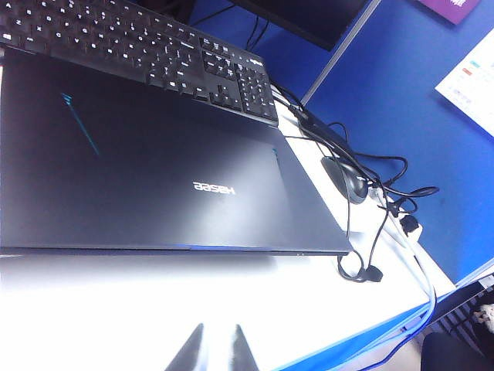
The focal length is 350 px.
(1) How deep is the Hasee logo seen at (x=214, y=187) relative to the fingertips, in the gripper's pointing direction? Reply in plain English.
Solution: Ignoring sideways offset, the Hasee logo seen at (x=214, y=187) is ahead of the fingertips along the approach axis by 24.4 cm.
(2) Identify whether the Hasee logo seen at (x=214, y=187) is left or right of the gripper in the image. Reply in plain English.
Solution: Horizontally, the Hasee logo seen at (x=214, y=187) is offset from the gripper to the left.
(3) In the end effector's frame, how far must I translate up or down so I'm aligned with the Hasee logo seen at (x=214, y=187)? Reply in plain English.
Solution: The gripper's vertical error to the Hasee logo seen at (x=214, y=187), expressed in its own frame, is 9.3 cm down.
